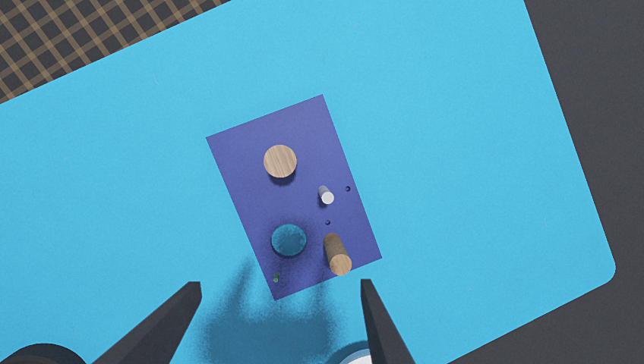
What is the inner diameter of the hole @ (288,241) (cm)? About 3.6 centimetres.
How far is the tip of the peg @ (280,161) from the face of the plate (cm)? About 4.7 centimetres.
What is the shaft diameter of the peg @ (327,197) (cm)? About 1.0 centimetres.
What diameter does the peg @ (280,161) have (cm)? About 2.6 centimetres.
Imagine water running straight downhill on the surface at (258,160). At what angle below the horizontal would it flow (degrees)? About 0°.
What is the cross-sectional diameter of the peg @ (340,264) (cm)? About 1.7 centimetres.
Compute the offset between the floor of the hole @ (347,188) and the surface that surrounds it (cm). About 0.8 centimetres.
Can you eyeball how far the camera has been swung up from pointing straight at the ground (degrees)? About 7°.
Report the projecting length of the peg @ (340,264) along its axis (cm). About 6.2 centimetres.
